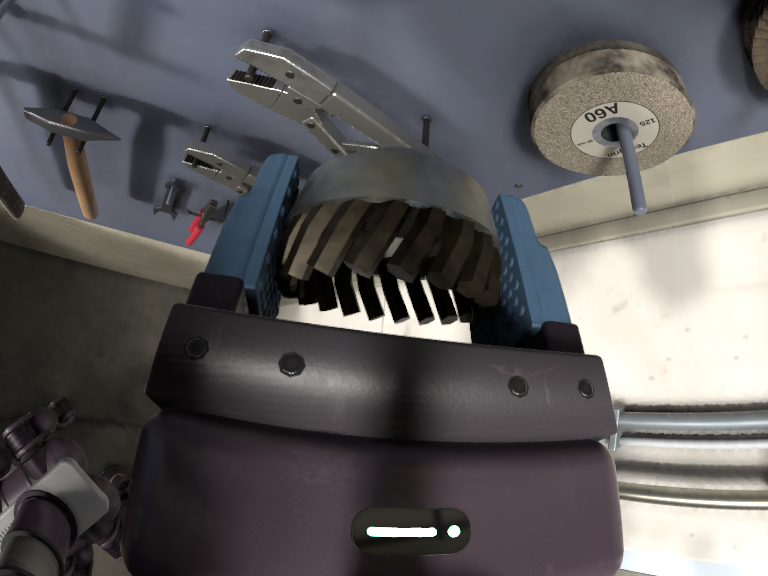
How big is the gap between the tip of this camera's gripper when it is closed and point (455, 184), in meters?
0.040

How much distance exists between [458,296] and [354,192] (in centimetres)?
5.8

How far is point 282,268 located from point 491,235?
0.056 m

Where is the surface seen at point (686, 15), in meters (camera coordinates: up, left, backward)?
(0.175, -0.194, -0.136)

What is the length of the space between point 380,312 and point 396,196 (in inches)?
2.52

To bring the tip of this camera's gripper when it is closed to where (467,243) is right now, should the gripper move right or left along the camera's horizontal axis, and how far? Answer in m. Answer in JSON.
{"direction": "right", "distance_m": 0.017}

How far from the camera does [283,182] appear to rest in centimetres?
10.0

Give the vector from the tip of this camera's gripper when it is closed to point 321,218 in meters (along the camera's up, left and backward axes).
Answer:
(-0.009, 0.018, 0.039)

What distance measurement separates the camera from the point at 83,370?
112.6cm

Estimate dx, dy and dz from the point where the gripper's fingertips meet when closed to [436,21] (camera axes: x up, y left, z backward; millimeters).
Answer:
(150, -32, -72)

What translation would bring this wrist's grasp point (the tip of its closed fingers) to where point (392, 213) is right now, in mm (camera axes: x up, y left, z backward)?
(-9, 1, 46)

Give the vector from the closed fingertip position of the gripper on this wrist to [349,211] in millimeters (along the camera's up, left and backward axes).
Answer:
(-8, 11, 44)

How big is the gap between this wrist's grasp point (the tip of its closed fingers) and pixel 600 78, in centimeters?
16.1

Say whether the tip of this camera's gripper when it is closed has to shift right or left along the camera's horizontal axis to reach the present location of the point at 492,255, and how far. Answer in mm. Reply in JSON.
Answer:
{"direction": "right", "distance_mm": 25}

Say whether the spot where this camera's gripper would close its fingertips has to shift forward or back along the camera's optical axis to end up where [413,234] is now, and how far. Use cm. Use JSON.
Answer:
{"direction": "back", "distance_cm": 4.6}

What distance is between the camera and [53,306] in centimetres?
107.4

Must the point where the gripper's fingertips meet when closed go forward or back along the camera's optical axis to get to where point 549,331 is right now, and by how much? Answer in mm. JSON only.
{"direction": "back", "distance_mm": 43}

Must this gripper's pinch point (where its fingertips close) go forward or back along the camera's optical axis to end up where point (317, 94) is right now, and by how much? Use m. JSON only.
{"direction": "forward", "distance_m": 0.094}

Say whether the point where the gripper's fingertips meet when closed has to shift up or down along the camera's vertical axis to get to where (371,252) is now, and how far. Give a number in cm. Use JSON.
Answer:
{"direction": "down", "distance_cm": 1.8}

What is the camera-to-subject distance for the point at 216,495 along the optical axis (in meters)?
0.046
